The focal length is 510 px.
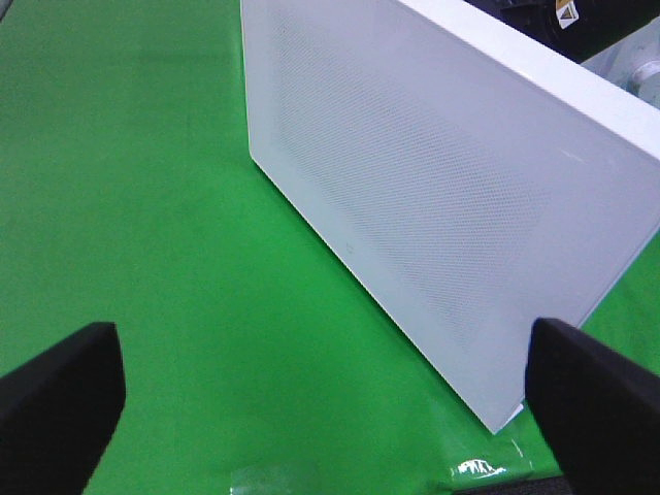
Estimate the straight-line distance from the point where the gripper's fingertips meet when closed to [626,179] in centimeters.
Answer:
13.7

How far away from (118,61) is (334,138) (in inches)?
16.74

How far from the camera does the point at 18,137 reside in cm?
54.8

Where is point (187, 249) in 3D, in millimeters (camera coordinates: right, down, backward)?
(-127, 22, -461)

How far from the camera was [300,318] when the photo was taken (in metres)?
0.420

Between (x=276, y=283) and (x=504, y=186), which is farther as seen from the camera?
(x=276, y=283)

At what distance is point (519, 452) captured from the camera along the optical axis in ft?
1.179

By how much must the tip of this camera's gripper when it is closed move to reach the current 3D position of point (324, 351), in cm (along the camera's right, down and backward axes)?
(-0.3, 6.8, -28.1)

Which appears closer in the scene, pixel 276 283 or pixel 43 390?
pixel 43 390

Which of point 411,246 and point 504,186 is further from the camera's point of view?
point 411,246

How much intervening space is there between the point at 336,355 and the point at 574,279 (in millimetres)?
215

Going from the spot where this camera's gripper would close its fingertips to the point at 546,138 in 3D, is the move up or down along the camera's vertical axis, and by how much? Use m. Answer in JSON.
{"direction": "up", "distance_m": 0.067}

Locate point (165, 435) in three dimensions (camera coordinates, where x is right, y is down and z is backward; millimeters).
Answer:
(-113, 146, -356)

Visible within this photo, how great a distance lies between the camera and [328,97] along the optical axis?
340mm

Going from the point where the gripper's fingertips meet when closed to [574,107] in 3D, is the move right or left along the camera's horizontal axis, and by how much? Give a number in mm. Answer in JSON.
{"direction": "right", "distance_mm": 93}

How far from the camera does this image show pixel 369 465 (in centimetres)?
34.9

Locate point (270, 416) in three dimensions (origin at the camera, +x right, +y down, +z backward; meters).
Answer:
(-0.041, 0.137, -0.367)

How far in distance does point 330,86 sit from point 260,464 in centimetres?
25.7

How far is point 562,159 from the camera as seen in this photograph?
207mm

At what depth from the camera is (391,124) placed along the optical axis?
293 mm

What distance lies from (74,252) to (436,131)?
13.63 inches

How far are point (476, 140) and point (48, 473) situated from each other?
0.211 metres

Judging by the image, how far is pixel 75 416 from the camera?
3.91 inches

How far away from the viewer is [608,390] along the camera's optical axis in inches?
3.60

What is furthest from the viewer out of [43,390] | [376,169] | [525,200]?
[376,169]

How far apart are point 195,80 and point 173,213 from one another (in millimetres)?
220

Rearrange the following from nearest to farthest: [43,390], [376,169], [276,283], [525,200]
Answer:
1. [43,390]
2. [525,200]
3. [376,169]
4. [276,283]
